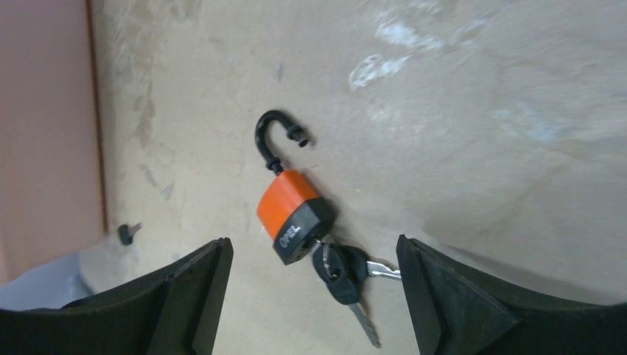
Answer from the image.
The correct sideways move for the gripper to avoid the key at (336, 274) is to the left.
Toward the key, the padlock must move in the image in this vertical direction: down.
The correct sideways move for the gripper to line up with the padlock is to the left.
